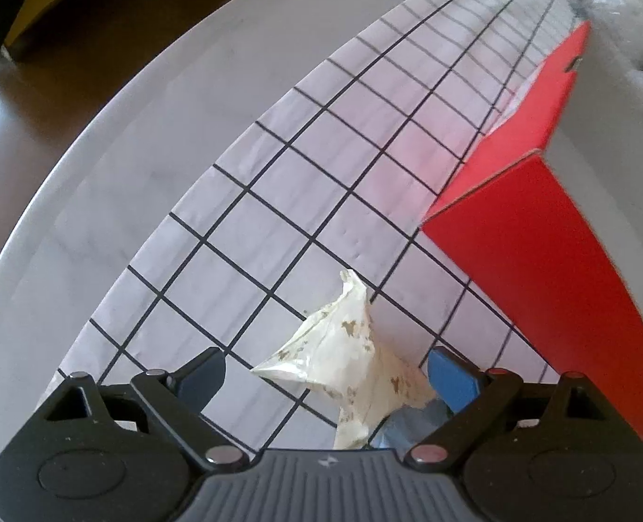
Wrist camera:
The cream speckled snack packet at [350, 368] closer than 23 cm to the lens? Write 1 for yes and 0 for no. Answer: 1
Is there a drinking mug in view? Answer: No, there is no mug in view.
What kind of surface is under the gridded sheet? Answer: It is a pale grey or white tabletop with a curved edge.
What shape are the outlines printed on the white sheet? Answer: They are squares or diamonds formed by a grid of crossing black lines.
